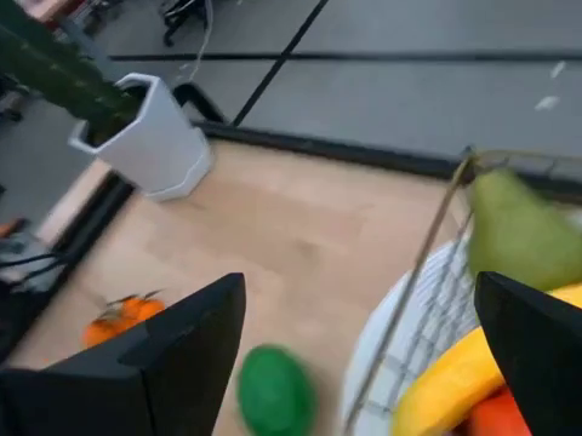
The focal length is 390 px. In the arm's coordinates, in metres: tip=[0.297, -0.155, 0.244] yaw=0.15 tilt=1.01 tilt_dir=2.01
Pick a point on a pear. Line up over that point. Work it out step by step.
Pear: at (529, 244)
Where the gripper would land: (451, 386)
Offset right in the picture ≈ 0.062 m
Offset up in the picture ≈ 0.073 m
Picture right, in the arm's axes = (cos(yaw), sin(yaw)) = (cos(0.15), sin(0.15)) = (0.989, 0.149)
Picture up, in the arm's axes = (-sin(yaw), cos(yaw)) = (-0.149, 0.989)
Move = offset right * picture right + offset up * picture up = 0.062 * (0.989, 0.149) + 0.073 * (-0.149, 0.989) = (0.050, 0.081) m
Target = tip + move = (0.297, -0.155) + (0.050, 0.081) = (0.347, -0.074) m
Distance to move = sqrt(0.050^2 + 0.081^2) = 0.095 m
Lined up already (within 0.02 m)? 0.095 >= 0.02, so no
